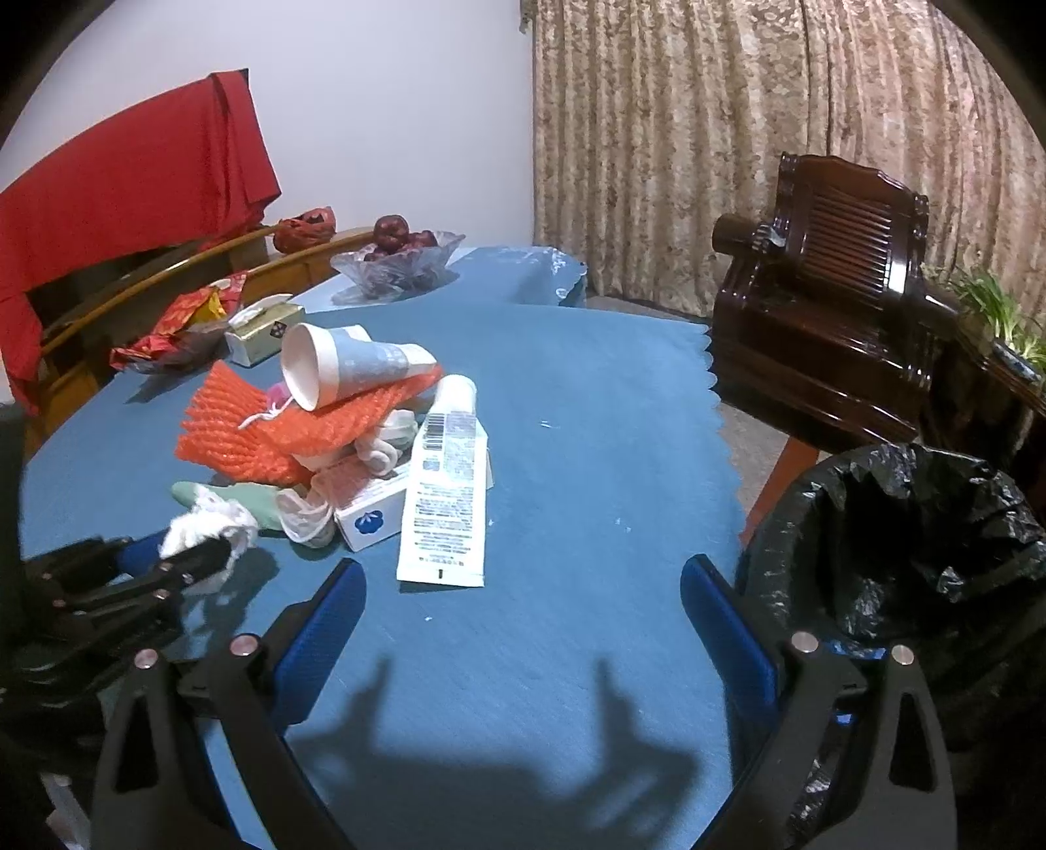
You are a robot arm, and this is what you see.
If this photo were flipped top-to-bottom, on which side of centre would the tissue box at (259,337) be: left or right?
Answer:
left
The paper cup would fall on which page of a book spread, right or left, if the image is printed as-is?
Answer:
left
